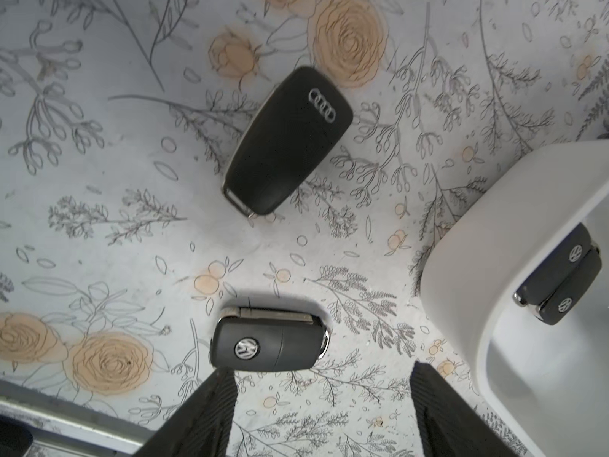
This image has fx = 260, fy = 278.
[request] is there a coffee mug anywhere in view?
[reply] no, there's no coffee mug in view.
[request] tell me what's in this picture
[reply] black car key fobs lie on a white surface patterned with flowers and leaves, with more in a white container on the right and dark gripper fingers at the bottom edge.
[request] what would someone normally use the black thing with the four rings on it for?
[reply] it's normally used to lock, unlock and start a car.
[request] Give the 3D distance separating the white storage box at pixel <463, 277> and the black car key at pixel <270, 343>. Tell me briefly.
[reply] Looks like 4 inches.
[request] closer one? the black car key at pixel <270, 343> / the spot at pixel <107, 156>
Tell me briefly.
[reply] The spot at pixel <107, 156> is closer.
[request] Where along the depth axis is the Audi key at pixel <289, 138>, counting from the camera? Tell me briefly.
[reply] Looks like 5 inches.
